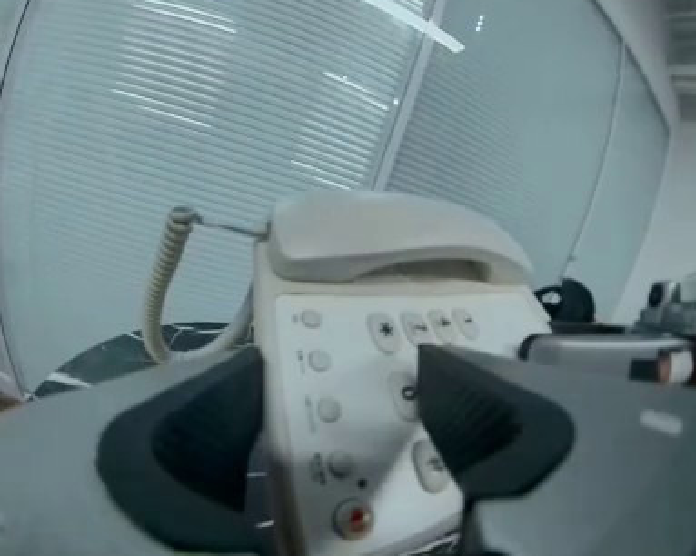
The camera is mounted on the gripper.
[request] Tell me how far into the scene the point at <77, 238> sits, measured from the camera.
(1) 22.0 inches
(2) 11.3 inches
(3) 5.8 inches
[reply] 1
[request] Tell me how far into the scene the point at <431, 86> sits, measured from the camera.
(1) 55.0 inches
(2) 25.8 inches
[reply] 2
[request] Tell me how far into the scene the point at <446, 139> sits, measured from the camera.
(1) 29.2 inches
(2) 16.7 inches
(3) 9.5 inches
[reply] 1
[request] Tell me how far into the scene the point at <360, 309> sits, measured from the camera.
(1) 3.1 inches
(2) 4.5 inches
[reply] 2
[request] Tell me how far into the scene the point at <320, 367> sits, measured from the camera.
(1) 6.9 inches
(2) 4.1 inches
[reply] 2
